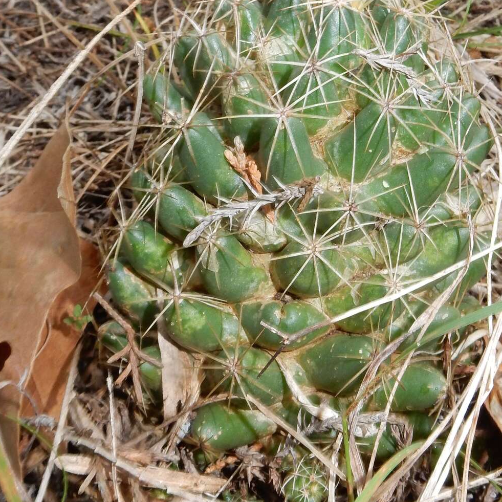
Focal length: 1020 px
The brown dry leaf at (25,296) and the cactus crown at (306,208) sit about 6.0 cm from each other.
